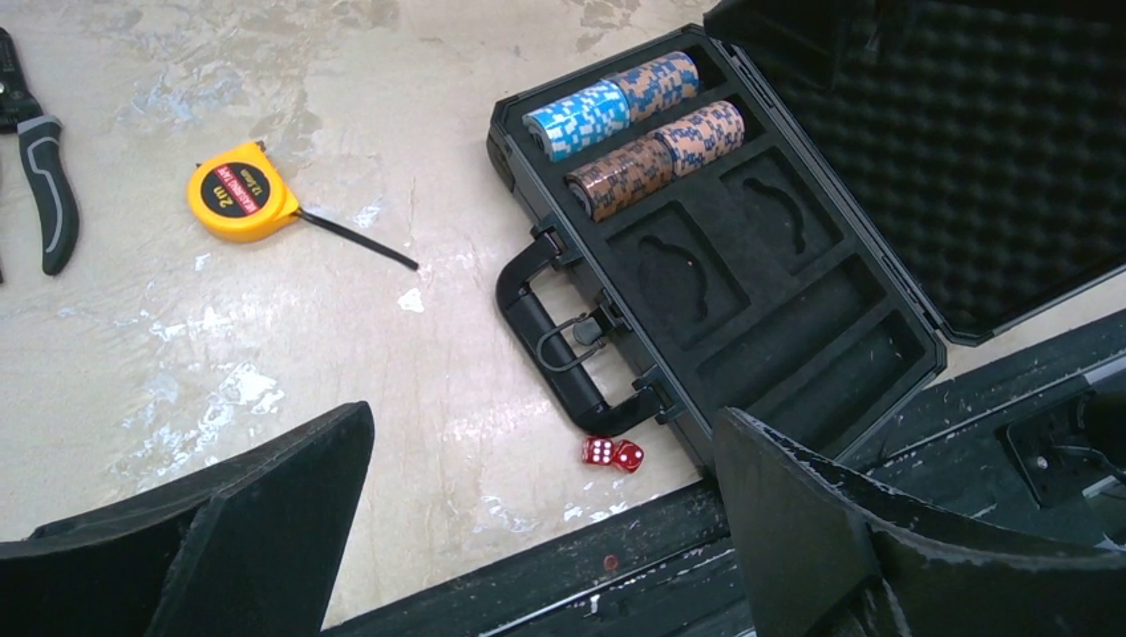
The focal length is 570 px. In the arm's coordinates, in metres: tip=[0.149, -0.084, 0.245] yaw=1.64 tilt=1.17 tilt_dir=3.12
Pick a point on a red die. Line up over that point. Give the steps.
Red die: at (627, 458)
Where the gripper would land: (472, 473)
Error right in the picture ≈ 0.101 m
Error up in the picture ≈ 0.011 m
Picture right, in the arm's axes = (cos(yaw), sin(yaw)) = (cos(1.64), sin(1.64)) = (-0.069, 0.998)
Picture up, in the arm's axes = (-sin(yaw), cos(yaw)) = (-0.998, -0.069)
Move = error right × picture right + error up × picture up = 0.101 × (-0.069, 0.998) + 0.011 × (-0.998, -0.069) = (-0.018, 0.100) m
Goal = tip + move = (0.149, -0.084) + (-0.018, 0.100) = (0.131, 0.016) m
Length of the move = √((-0.018)² + 0.100²) = 0.102 m
Lined up before the move (within 0.02 m)? 0.102 ≥ 0.02, so no
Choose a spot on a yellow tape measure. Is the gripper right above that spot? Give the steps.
Yellow tape measure: at (244, 205)
Where the gripper would land: (472, 473)
Error right in the picture ≈ -0.155 m
Error up in the picture ≈ 0.159 m
Picture right, in the arm's axes = (cos(yaw), sin(yaw)) = (cos(1.64), sin(1.64)) = (-0.069, 0.998)
Picture up, in the arm's axes = (-sin(yaw), cos(yaw)) = (-0.998, -0.069)
Move = error right × picture right + error up × picture up = -0.155 × (-0.069, 0.998) + 0.159 × (-0.998, -0.069) = (-0.148, -0.166) m
Goal = tip + move = (0.149, -0.084) + (-0.148, -0.166) = (0.001, -0.250) m
Length of the move = √((-0.148)² + (-0.166)²) = 0.222 m
Lined up (within 0.02 m)? 0.222 ≥ 0.02, so no
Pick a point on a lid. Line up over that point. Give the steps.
Lid: at (963, 125)
Where the gripper would land: (472, 473)
Error right in the picture ≈ 0.339 m
Error up in the picture ≈ 0.252 m
Picture right, in the arm's axes = (cos(yaw), sin(yaw)) = (cos(1.64), sin(1.64)) = (-0.069, 0.998)
Picture up, in the arm's axes = (-sin(yaw), cos(yaw)) = (-0.998, -0.069)
Move = error right × picture right + error up × picture up = 0.339 × (-0.069, 0.998) + 0.252 × (-0.998, -0.069) = (-0.275, 0.321) m
Goal = tip + move = (0.149, -0.084) + (-0.275, 0.321) = (-0.126, 0.237) m
Length of the move = √((-0.275)² + 0.321²) = 0.423 m
Lined up before the move (within 0.02 m)? 0.423 ≥ 0.02, so no
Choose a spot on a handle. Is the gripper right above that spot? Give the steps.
Handle: at (40, 132)
Where the gripper would land: (472, 473)
Error right in the picture ≈ -0.280 m
Error up in the picture ≈ 0.198 m
Picture right, in the arm's axes = (cos(yaw), sin(yaw)) = (cos(1.64), sin(1.64)) = (-0.069, 0.998)
Picture up, in the arm's axes = (-sin(yaw), cos(yaw)) = (-0.998, -0.069)
Move = error right × picture right + error up × picture up = -0.280 × (-0.069, 0.998) + 0.198 × (-0.998, -0.069) = (-0.178, -0.293) m
Goal = tip + move = (0.149, -0.084) + (-0.178, -0.293) = (-0.029, -0.377) m
Length of the move = √((-0.178)² + (-0.293)²) = 0.343 m
Lined up (within 0.02 m)? 0.343 ≥ 0.02, so no
